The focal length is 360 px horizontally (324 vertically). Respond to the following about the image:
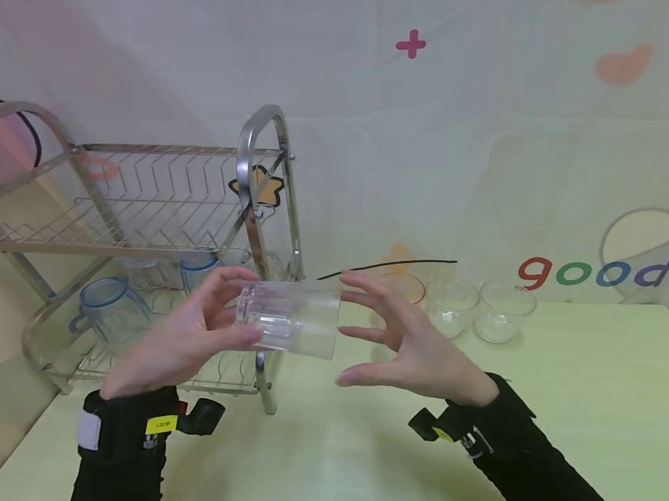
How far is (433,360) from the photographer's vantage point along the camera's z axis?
12.20 inches

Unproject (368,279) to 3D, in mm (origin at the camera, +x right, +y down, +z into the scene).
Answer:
(31, 29, 321)

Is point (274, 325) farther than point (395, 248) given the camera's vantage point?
No

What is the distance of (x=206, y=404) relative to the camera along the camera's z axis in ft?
1.052

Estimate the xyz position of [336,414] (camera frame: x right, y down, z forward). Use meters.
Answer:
(0.003, 0.249, 0.487)

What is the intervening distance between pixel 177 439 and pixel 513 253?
60.3 centimetres

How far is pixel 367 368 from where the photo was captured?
303 mm

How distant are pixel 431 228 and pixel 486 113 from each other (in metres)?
0.204

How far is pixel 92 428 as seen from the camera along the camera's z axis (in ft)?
0.944

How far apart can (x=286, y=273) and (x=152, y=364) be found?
303 millimetres

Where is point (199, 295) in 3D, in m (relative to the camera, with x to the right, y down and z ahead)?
(-0.123, 0.046, 0.327)

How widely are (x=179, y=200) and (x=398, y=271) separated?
37.9 cm

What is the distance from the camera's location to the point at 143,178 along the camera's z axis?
0.499 m

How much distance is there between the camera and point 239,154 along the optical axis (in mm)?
331

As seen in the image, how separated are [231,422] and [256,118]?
437 mm

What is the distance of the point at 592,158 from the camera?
1.639 feet

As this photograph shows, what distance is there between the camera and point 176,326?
0.311 m

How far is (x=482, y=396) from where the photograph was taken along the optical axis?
30.9 centimetres

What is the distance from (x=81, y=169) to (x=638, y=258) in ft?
2.939
